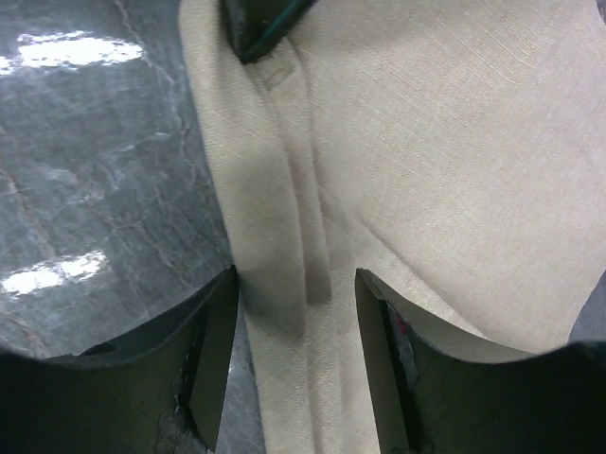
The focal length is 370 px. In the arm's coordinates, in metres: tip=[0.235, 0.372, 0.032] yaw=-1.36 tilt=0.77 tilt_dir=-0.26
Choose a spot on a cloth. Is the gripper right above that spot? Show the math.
Cloth: at (413, 141)
Spot straight below the gripper: (293, 277)
Error right in the picture ≈ 0.068 m
Error up in the picture ≈ 0.055 m
Picture right, in the arm's axes = (cos(yaw), sin(yaw)) = (cos(-1.36), sin(-1.36)) = (0.209, -0.978)
Picture up, in the arm's axes = (-sin(yaw), cos(yaw)) = (0.978, 0.209)
Move = error right · picture right + error up · picture up = 0.068 · (0.209, -0.978) + 0.055 · (0.978, 0.209) = (0.068, -0.055) m
Target = tip + move = (0.235, 0.372) + (0.068, -0.055) = (0.303, 0.317) m
Distance to move = √(0.068² + (-0.055)²) = 0.087 m
Lined up (within 0.02 m)? 0.087 ≥ 0.02, so no
